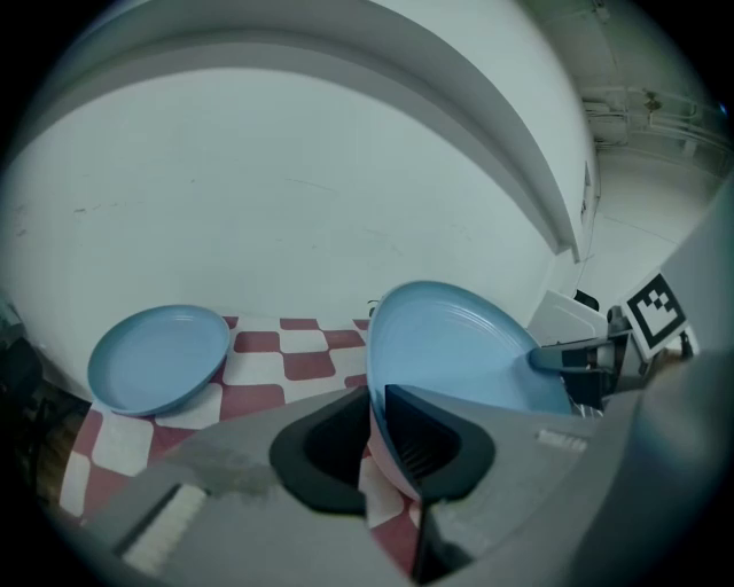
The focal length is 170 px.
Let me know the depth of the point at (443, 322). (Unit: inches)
7.6 in.
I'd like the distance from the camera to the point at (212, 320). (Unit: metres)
0.250 m.
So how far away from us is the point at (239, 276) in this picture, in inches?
13.8 in.
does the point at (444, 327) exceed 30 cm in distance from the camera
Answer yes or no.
No.
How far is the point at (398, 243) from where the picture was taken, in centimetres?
48.2 cm.
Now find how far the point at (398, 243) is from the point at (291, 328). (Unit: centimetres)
36.0 cm.
